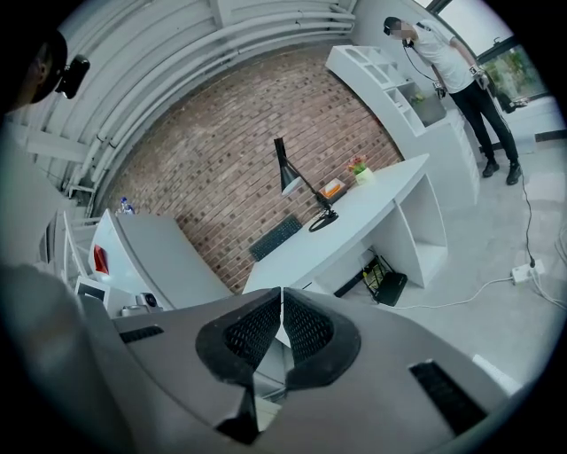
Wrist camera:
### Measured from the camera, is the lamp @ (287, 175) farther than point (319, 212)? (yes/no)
No

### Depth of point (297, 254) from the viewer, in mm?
About 638 mm

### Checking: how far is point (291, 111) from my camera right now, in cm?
About 95.4 cm

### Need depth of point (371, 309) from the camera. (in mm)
About 67 mm

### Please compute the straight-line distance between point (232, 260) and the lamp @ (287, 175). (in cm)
About 78.2 cm

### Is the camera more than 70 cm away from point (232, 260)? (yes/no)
Yes

